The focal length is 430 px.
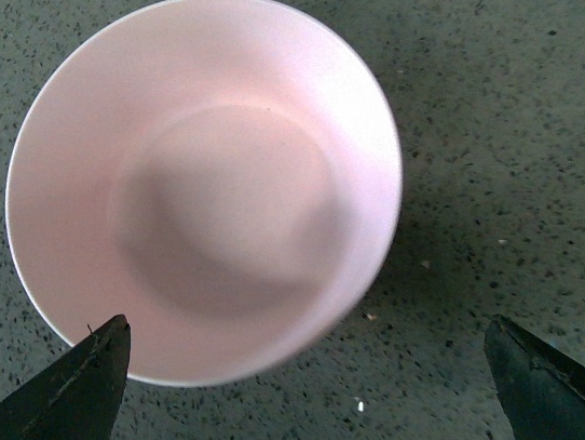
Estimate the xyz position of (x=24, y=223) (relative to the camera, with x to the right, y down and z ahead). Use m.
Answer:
(-0.087, 0.001, 0.134)

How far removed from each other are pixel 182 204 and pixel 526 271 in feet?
0.415

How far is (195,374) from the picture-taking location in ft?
0.382

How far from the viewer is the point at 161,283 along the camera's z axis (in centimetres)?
15.8

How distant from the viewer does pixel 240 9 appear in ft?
0.436

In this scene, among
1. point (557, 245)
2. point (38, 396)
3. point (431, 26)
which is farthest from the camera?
point (431, 26)

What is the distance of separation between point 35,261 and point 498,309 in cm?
15.4

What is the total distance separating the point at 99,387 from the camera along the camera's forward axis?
0.082 metres

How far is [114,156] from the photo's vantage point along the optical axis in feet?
0.538

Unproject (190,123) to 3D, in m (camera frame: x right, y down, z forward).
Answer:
(-0.042, -0.039, 0.174)

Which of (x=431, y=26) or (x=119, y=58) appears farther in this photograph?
(x=431, y=26)

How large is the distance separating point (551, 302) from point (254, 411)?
0.353ft

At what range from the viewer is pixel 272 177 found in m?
0.166

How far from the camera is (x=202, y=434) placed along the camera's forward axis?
0.147 metres

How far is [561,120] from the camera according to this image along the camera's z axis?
16.2 centimetres

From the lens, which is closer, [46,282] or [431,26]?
[46,282]

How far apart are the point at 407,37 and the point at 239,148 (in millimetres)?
81

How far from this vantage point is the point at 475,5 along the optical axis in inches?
6.97

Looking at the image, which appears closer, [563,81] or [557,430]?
[557,430]

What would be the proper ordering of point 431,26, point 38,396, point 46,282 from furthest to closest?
1. point 431,26
2. point 46,282
3. point 38,396

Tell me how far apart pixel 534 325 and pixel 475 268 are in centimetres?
2.6

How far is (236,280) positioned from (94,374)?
0.079 meters

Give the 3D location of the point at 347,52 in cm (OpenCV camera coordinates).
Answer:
(1.5, -4.7, 12.1)
